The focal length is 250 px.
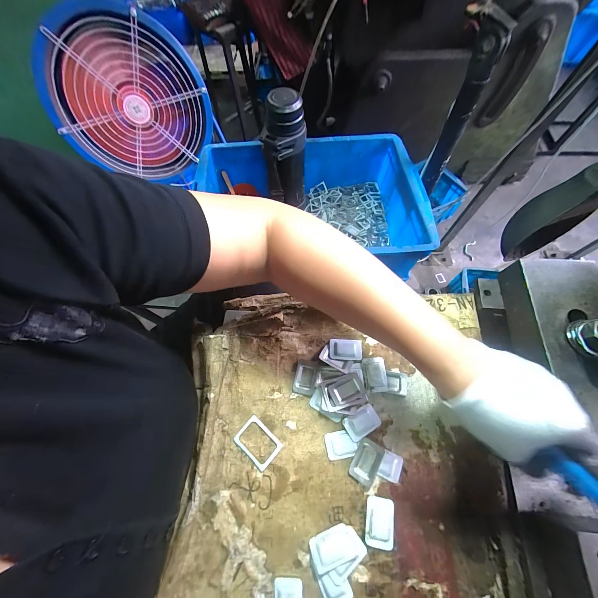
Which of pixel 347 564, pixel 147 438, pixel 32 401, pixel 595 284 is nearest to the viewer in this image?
pixel 32 401

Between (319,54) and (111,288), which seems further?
(319,54)

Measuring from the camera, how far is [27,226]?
12.8 cm

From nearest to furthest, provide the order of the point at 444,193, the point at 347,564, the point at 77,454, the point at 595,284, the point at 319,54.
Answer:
the point at 77,454 < the point at 347,564 < the point at 595,284 < the point at 319,54 < the point at 444,193

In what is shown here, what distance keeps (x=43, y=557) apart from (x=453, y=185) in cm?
163.4

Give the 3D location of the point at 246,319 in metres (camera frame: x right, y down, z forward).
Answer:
(-0.069, 0.027, 0.333)

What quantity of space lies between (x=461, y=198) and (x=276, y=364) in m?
1.362

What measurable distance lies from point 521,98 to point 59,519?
1740mm

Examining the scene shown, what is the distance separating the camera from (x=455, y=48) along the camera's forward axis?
904 mm

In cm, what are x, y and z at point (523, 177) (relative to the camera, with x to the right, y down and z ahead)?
(122.7, -66.7, 139.4)

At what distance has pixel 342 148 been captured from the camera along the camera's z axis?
65.4cm

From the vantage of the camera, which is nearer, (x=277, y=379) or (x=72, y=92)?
(x=277, y=379)

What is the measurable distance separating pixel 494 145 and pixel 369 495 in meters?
1.663

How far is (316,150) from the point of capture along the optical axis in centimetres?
65.8

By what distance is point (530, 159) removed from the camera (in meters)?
1.365

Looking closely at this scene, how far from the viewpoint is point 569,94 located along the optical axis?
0.626 meters

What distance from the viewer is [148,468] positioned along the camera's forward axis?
0.679 feet

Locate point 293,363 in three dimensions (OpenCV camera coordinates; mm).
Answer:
(-8, 82, 323)

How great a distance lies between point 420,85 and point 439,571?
4.631 feet

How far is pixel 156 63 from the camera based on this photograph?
2.373 feet

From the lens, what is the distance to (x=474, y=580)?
0.771 feet

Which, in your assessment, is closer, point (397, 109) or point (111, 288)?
point (111, 288)

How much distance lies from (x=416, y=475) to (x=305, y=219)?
0.289 m
